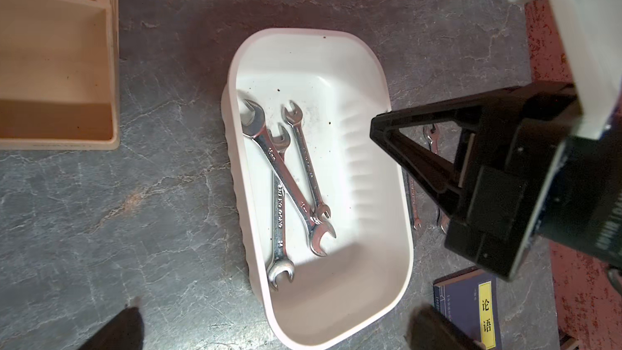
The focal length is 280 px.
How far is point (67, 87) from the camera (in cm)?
20.8
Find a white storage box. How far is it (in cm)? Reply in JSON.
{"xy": [319, 69], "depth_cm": 30.3}
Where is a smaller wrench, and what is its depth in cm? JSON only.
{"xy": [281, 266], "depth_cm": 27.4}
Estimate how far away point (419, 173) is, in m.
0.17
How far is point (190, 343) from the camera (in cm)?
24.2
